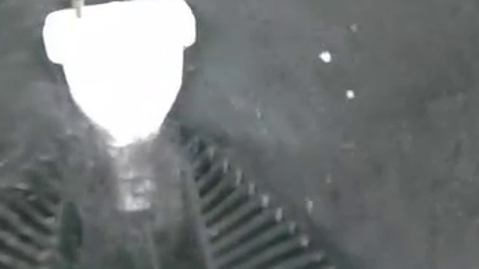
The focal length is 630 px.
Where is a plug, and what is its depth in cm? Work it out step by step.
Position in the image: (119, 61)
Endpoints: (50, 59), (186, 4)
Size in the image = √((186 − 50)² + (59 − 4)²) = 147 px
Physical size ≈ 2.4 cm
Depth = focal length × physical size / size in the image = 630 × 2.4 / 147 = 10.3 cm
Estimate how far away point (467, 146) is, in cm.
12.2
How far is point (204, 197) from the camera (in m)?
0.106
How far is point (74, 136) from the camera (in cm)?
11.1
